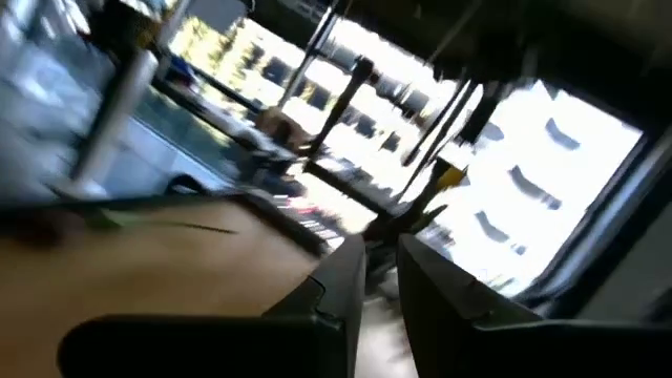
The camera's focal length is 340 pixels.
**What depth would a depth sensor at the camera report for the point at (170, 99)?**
Roughly 2.19 metres.

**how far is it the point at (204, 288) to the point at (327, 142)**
Roughly 0.90 metres.

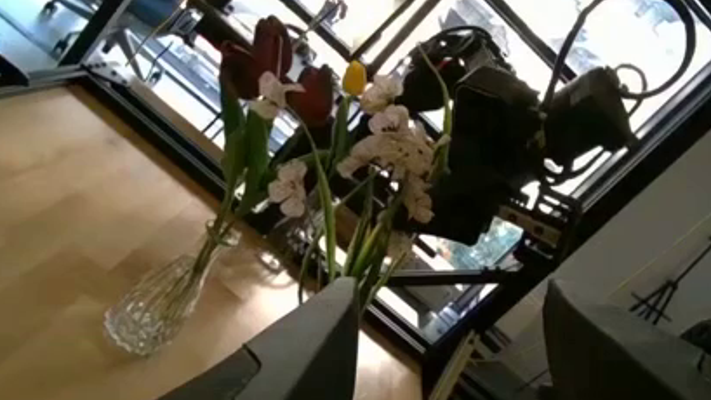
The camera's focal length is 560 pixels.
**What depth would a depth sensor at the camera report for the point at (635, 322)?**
Roughly 0.08 metres.

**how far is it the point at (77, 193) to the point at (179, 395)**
Roughly 0.67 metres.

